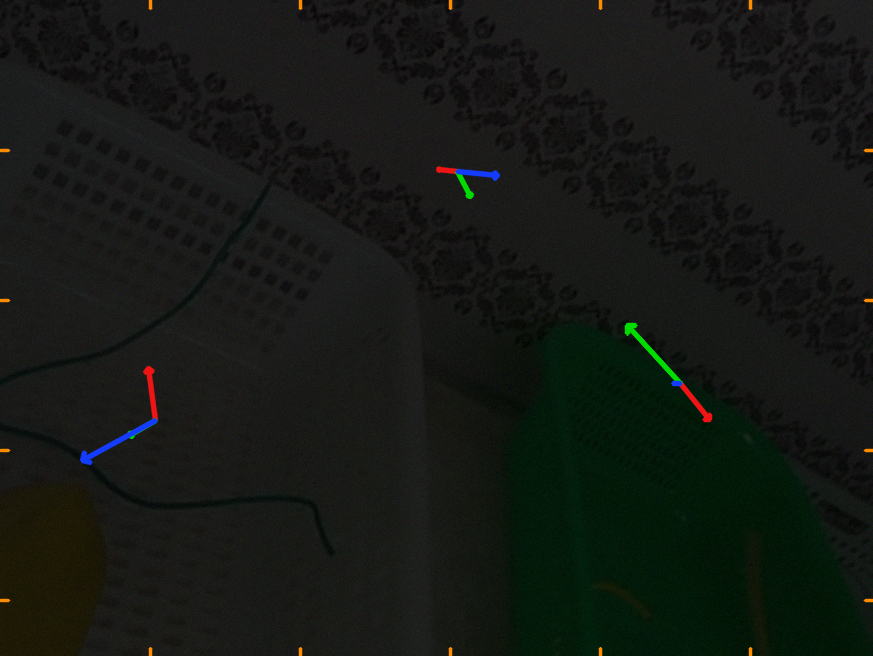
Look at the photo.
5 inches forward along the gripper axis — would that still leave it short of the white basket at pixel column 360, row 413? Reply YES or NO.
YES
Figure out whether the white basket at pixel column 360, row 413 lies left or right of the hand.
left
